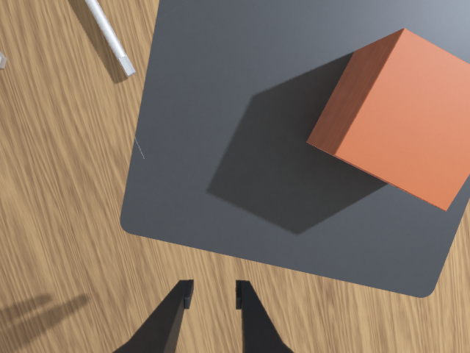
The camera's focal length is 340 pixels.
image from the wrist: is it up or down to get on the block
Up.
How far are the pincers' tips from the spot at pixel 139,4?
15.5 centimetres.
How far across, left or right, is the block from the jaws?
Right by 7.9 centimetres.
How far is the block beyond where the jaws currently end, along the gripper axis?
2.4 centimetres.
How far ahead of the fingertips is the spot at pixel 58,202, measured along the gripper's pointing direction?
8.3 centimetres.
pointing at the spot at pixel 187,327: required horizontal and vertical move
Left by 2.4 centimetres; down by 7.5 centimetres.
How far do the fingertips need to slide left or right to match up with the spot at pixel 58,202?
Left by 10.1 centimetres.
